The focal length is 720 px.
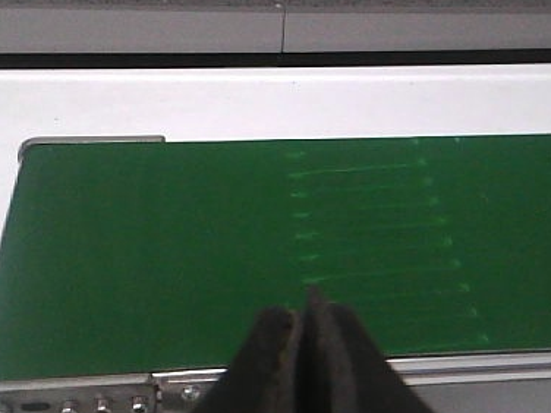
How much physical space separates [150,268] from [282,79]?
0.268 metres

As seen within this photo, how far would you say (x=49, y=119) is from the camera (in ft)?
1.727

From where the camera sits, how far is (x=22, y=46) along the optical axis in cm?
56.1

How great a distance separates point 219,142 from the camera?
41.4cm

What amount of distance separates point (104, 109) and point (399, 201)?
0.254 m

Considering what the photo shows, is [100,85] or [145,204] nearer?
[145,204]

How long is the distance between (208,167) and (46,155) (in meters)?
0.088

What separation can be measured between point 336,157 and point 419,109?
171 mm

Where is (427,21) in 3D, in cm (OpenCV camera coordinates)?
(12.1, -14.8, 57.2)

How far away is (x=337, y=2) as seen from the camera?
1.788 feet

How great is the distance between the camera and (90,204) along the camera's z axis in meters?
0.378

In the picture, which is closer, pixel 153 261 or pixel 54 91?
pixel 153 261

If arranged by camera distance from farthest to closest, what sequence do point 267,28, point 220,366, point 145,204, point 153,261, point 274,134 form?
point 267,28 → point 274,134 → point 145,204 → point 153,261 → point 220,366

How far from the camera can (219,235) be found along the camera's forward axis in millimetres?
366

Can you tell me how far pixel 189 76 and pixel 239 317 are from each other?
0.949ft

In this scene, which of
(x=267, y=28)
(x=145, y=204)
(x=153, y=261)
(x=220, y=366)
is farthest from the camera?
(x=267, y=28)

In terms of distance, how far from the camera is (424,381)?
329 mm

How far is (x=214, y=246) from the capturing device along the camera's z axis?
0.360 meters

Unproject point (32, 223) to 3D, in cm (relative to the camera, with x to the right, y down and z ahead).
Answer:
(-12.1, 0.8, 36.6)

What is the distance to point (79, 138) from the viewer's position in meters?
0.410

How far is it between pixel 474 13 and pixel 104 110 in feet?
0.975

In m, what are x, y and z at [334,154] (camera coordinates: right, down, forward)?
(0.034, -0.030, 0.411)

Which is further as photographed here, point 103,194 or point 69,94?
point 69,94
